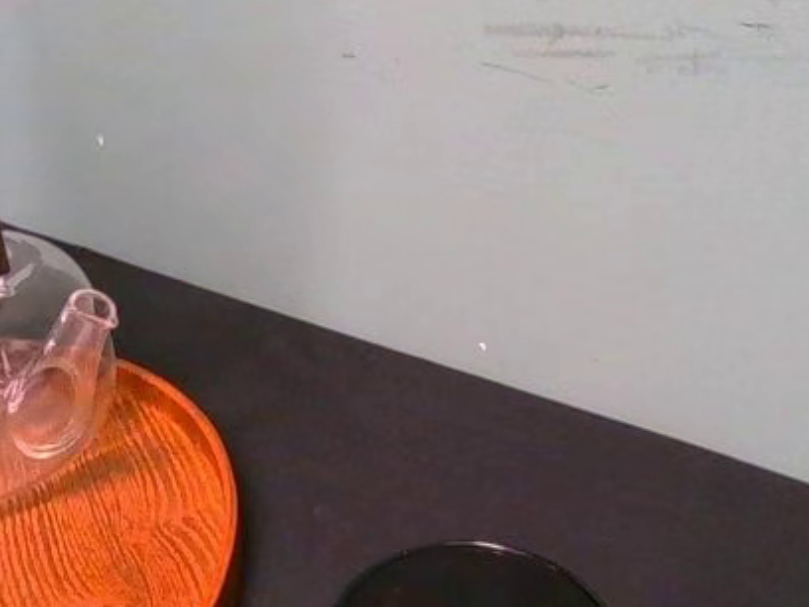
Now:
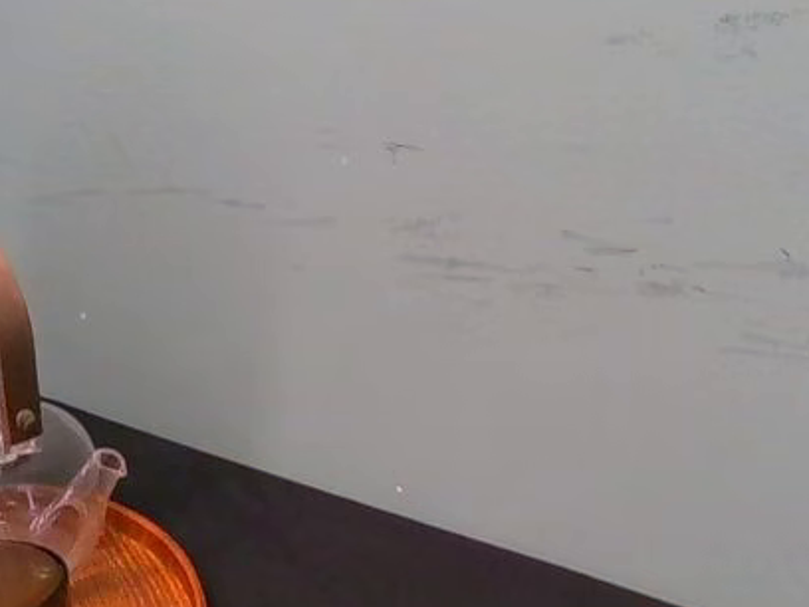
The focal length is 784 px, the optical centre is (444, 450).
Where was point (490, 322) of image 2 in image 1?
[609, 116]
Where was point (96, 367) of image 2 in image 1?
[121, 204]
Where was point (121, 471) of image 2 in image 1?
[111, 320]
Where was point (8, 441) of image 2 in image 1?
out of view
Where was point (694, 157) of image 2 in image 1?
out of view
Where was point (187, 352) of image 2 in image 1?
[221, 178]
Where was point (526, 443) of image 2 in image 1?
[651, 285]
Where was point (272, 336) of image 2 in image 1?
[322, 152]
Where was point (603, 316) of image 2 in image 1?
[777, 97]
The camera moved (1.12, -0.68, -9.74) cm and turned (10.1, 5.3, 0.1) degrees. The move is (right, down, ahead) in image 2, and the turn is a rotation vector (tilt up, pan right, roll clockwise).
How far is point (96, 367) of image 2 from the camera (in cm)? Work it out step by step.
Same point in image 1: (121, 204)
Lens distortion: small
With the camera's turn undone = (121, 204) rotated by (-10.1, -5.3, -0.1) degrees = (47, 343)
Parallax in x = 47 - 96 = -49 px
Pixels from centre = 47 - 444 = -397 px
Depth = (focal length * move right - pixels from centre * move ahead) / parallax = (784 * 1.12 - (-397) * (-9.74)) / (-49) = (878.08 - 3866.78) / (-49) = -2988.7 / (-49) = 61.0 cm
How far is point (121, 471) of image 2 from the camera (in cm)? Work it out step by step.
Same point in image 1: (111, 320)
Lens distortion: small
With the camera's turn undone = (111, 320) rotated by (-10.1, -5.3, -0.1) degrees = (27, 457)
Parallax in x = 27 - 121 = -94 px
Pixels from centre = 27 - 444 = -417 px
Depth = (focal length * move right - pixels from centre * move ahead) / parallax = (784 * 1.12 - (-417) * (-9.74)) / (-94) = (878.08 - 4061.58) / (-94) = -3183.5 / (-94) = 33.9 cm
